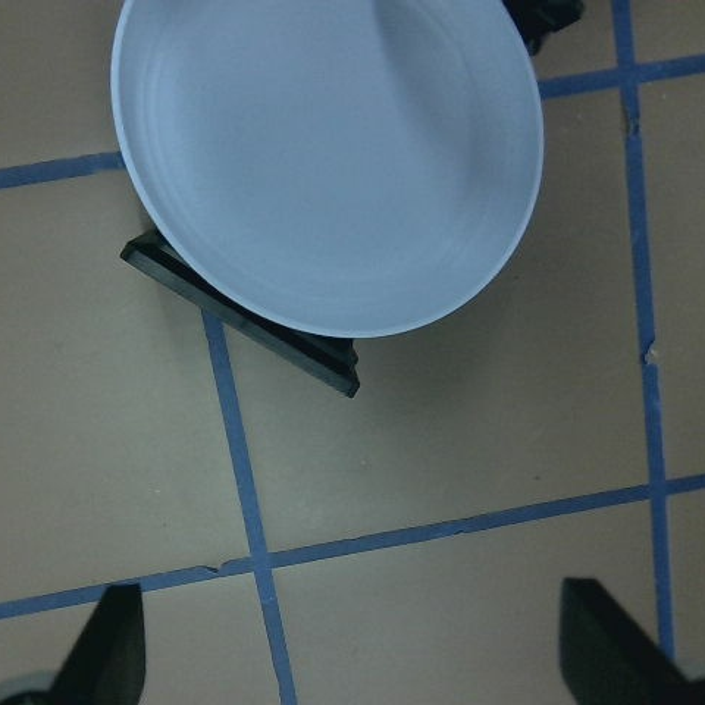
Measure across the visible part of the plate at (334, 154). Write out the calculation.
Actual size ≈ 18.1 cm
Opposite edges: (128, 168), (539, 168)
Size in pixels = 539 - 128 = 411 px
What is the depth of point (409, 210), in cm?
33.4
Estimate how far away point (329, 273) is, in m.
0.332
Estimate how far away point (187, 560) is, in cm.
39.6
